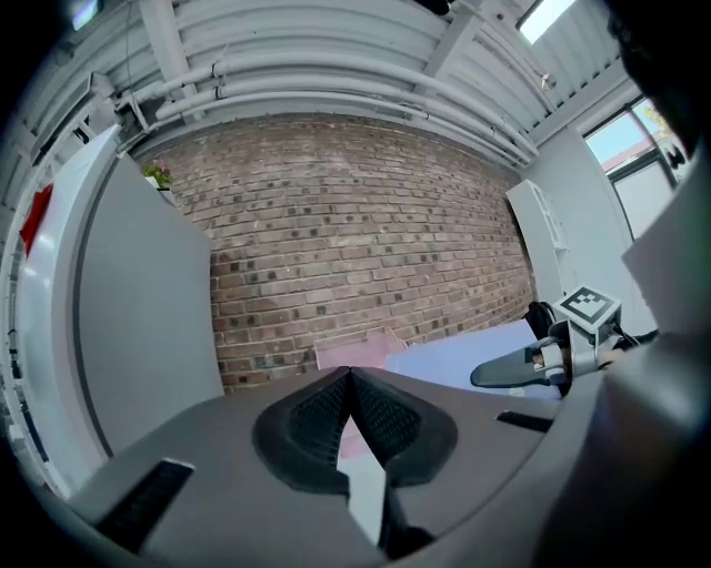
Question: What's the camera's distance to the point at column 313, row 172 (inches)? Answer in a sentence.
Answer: Relative to the camera, the point at column 313, row 172 sits at a depth of 31.2in.

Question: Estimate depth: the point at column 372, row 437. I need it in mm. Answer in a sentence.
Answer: The camera is separated from the point at column 372, row 437 by 70mm.

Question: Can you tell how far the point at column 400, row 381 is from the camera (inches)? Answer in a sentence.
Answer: The point at column 400, row 381 has a depth from the camera of 3.1in.

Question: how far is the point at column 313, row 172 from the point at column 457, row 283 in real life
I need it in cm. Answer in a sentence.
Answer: The point at column 313, row 172 lies at a distance from the point at column 457, row 283 of about 101.5cm.

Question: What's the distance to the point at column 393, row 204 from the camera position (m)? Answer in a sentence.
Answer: The point at column 393, row 204 lies at roughly 0.870m from the camera.

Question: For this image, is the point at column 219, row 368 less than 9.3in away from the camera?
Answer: No

